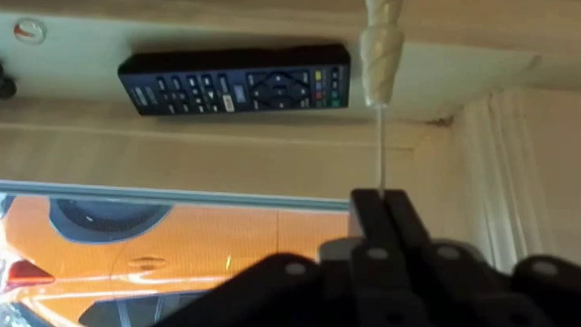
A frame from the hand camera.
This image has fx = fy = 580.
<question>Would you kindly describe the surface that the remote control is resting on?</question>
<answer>It is resting on a pale ledge that looks like a windowsill.</answer>
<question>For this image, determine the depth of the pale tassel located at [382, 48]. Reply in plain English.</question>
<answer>From the viewpoint of this photo, the pale tassel located at [382, 48] is 186 millimetres away.</answer>
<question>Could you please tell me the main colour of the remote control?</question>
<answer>The remote control is mainly black.</answer>
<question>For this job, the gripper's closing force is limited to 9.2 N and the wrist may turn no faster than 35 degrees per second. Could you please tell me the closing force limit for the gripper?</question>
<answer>9.2 N</answer>
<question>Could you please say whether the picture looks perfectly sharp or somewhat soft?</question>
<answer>The picture looks somewhat soft, with fine details a little blurred.</answer>
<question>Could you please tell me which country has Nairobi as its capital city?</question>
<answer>Kenya</answer>
